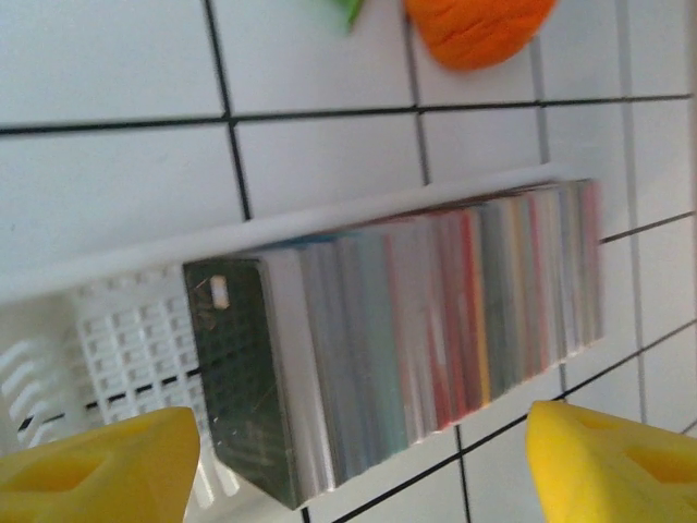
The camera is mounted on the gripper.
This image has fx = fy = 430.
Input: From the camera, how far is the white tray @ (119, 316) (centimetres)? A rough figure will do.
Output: Approximately 16 centimetres
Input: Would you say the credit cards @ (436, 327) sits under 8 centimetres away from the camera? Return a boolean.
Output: False
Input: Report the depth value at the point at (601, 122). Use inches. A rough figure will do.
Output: Approximately 12 inches
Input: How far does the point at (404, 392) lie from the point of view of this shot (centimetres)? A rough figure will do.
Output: Approximately 16 centimetres
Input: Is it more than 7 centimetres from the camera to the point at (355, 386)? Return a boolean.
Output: True
